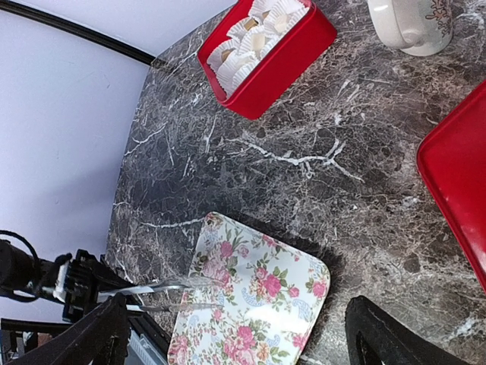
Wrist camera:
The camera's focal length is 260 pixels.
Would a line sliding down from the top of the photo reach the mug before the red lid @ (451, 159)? yes
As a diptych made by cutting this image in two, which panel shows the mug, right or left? right
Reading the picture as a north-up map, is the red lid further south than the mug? yes
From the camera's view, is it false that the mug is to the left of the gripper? yes
